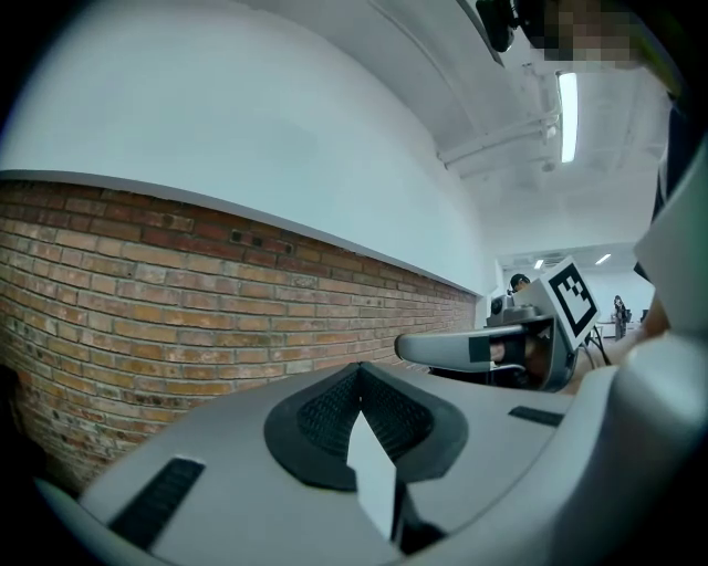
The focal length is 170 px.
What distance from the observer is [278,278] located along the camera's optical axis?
588mm

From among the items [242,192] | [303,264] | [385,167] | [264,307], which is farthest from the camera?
[385,167]

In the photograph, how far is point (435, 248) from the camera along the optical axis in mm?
1128

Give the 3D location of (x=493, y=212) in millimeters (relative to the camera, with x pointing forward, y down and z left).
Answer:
(2384, -1222, -2472)

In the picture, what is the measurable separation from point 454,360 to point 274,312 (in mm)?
599

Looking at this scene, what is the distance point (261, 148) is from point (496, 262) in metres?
3.45

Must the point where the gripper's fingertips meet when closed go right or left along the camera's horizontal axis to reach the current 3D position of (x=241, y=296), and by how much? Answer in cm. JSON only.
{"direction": "left", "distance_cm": 39.5}

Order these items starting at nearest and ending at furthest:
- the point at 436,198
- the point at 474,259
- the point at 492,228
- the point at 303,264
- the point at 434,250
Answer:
the point at 303,264, the point at 434,250, the point at 436,198, the point at 474,259, the point at 492,228

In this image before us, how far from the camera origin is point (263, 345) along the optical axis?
53.4cm

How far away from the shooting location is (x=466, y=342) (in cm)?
10.0

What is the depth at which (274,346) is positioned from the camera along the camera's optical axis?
1.835 feet

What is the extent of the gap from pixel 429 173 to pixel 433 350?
62.93 inches

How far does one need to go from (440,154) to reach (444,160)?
9.9 cm

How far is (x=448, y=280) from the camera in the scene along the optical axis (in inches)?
50.05

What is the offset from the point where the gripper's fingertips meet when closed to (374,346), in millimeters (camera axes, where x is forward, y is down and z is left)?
(773, 311, -93)

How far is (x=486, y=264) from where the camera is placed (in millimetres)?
2463

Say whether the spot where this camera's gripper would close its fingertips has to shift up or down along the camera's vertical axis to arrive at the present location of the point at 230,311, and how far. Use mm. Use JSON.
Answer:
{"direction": "down", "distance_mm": 48}

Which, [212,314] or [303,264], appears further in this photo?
[303,264]

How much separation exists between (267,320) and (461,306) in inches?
85.75

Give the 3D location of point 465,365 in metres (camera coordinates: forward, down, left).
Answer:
(0.096, 0.058, -0.075)

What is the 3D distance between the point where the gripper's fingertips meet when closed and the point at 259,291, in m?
0.56

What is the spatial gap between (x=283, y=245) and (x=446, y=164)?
1.99 m

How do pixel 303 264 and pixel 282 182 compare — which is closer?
pixel 282 182

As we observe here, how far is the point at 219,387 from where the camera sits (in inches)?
16.26

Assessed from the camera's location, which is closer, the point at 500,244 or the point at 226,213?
the point at 226,213

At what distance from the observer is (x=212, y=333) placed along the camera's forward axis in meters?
0.43

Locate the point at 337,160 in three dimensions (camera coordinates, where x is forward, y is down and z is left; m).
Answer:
(0.609, -0.501, 0.076)
